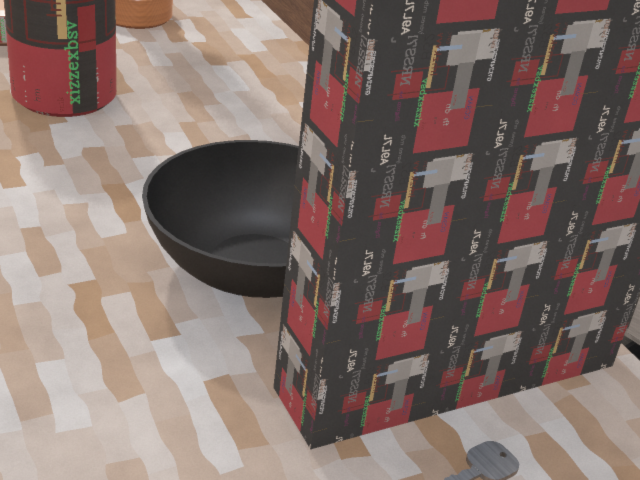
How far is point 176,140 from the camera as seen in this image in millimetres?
796

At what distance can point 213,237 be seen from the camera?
676mm

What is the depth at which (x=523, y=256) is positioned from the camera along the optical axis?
51.3 cm

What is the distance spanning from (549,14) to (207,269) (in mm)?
257

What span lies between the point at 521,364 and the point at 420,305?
10.3 centimetres

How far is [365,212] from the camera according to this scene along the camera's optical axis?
1.463 feet

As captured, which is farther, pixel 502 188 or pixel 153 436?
pixel 153 436

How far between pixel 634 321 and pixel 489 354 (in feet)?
4.753

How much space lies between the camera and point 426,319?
0.507m

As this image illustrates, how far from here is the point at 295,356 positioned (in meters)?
0.523

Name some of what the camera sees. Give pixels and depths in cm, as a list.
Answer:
- key (488, 463): 52.7 cm

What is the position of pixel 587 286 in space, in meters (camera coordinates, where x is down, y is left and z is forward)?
(0.027, -0.153, 0.553)

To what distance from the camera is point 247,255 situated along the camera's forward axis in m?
0.664

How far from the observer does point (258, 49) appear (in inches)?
38.10

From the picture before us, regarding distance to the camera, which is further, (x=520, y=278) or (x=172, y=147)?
(x=172, y=147)

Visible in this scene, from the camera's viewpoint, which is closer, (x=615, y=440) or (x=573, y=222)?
(x=573, y=222)

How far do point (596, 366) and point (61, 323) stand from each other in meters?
0.332

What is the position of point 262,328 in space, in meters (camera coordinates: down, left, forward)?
(0.056, 0.036, 0.607)
